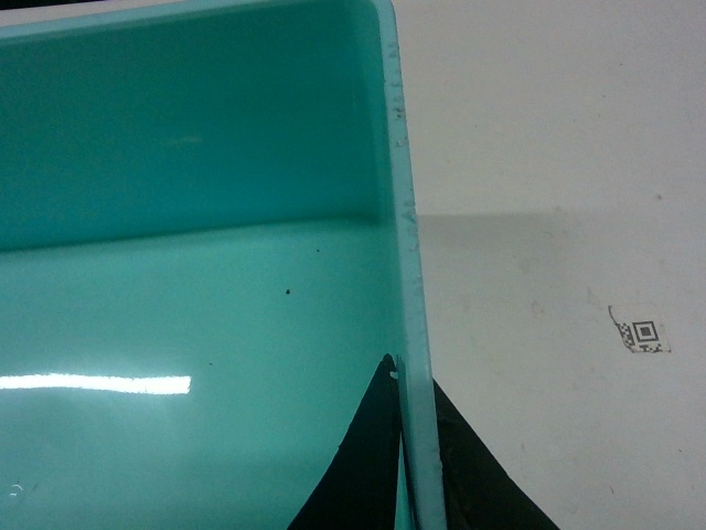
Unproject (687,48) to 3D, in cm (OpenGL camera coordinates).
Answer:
(15.7, 10.9, -21.2)

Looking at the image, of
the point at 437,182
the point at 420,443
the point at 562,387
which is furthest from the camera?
the point at 437,182

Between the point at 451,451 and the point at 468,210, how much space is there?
130 mm

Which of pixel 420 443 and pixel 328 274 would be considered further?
pixel 328 274

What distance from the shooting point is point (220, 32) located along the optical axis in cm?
9.5

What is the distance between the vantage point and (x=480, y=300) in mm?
171

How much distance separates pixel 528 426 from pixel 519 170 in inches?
4.11

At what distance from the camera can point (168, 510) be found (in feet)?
0.531

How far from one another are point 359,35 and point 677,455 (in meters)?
0.174

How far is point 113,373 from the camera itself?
17.7 cm

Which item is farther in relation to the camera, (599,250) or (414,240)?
(599,250)

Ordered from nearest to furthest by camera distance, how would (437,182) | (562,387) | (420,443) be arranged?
(420,443)
(562,387)
(437,182)

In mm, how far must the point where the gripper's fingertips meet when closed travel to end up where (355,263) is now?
82

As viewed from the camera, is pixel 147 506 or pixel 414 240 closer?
pixel 414 240

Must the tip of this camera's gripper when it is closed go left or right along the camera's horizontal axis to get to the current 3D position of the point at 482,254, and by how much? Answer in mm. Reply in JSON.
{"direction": "right", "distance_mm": 40}

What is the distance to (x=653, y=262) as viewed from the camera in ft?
0.565

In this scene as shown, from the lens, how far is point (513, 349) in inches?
6.45

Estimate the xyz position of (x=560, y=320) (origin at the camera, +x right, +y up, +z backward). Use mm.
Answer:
(75, -17, -166)

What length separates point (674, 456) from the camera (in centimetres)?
15.7

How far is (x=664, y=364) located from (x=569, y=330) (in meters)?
0.039

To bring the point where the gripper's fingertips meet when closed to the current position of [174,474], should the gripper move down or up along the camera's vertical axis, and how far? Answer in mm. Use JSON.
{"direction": "down", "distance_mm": 52}

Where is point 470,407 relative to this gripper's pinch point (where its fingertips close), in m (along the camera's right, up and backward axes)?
(0.030, -0.025, -0.057)

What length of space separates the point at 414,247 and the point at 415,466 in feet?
0.113

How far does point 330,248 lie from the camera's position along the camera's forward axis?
0.589ft

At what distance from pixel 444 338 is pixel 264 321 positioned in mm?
70

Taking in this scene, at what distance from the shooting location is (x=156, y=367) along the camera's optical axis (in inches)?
6.89

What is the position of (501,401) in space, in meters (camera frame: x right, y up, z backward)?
(0.050, -0.045, -0.158)
